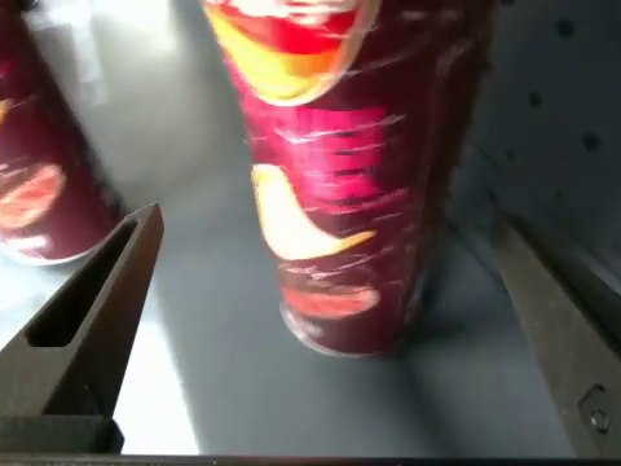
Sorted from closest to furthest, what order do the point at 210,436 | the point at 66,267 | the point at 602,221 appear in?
the point at 602,221, the point at 210,436, the point at 66,267

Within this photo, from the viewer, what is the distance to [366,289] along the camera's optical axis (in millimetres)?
143

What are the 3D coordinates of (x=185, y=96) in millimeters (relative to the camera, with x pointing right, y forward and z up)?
(-96, 322, 105)

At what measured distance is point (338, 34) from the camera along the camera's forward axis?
73mm

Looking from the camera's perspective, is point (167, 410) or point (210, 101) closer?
point (167, 410)

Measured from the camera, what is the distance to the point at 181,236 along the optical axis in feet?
0.81

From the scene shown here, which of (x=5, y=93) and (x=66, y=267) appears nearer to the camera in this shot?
(x=5, y=93)

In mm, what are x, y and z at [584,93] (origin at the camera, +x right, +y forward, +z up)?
(82, 128, 42)

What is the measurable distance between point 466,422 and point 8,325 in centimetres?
23.5

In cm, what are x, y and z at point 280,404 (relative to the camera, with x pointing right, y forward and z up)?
(-1.4, 19.1, -7.8)

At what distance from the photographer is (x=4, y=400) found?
6.4 centimetres

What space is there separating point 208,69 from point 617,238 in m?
0.30

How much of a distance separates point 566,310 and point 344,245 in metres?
0.06

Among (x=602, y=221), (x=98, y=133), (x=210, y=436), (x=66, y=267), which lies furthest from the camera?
(x=98, y=133)

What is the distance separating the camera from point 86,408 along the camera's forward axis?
7.5cm

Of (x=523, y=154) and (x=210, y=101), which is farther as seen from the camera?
(x=210, y=101)

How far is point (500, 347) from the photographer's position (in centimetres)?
19.3

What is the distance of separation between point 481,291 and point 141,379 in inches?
6.75

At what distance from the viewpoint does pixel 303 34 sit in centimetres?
7.4

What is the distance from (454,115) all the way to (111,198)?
19.0 cm

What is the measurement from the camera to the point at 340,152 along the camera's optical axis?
0.10m

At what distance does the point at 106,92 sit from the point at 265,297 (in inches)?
9.15

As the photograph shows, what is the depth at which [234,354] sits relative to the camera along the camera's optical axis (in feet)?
0.68
